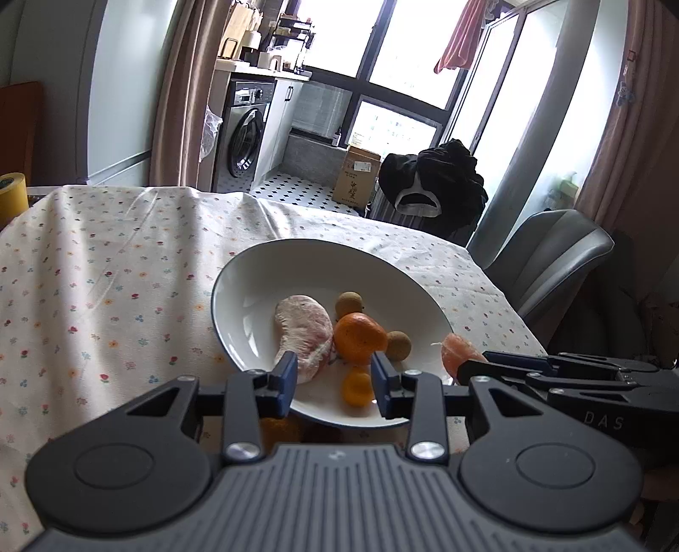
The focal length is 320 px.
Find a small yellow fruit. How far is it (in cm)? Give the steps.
Location: (399, 345)
Opposite edges: (398, 330), (398, 361)
Apparent size = 361 − 330 = 31 px
Actual size ≈ 2.6 cm
Depth = focal length × actual size / apparent size = 320 × 2.6 / 31 = 26.8 cm
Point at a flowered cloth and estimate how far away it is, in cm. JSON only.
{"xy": [107, 274], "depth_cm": 24.3}
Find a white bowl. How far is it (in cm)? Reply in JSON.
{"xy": [267, 273], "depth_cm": 28.3}
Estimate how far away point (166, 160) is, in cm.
99.2
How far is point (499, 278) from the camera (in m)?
1.194
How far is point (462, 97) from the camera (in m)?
2.112
